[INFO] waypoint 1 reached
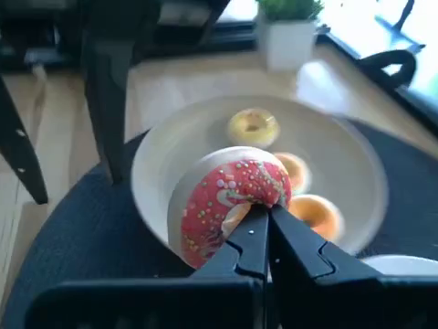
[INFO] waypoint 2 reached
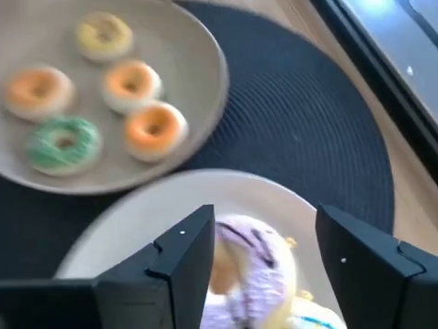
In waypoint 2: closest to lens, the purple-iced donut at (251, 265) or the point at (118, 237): The purple-iced donut at (251, 265)
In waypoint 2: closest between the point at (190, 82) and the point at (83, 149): The point at (83, 149)
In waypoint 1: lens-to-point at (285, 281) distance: 3.0 inches
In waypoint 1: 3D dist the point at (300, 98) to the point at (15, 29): 11.8 inches
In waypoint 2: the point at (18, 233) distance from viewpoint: 8.5 inches
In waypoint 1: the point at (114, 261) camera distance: 8.5 inches
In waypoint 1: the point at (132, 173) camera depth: 9.2 inches
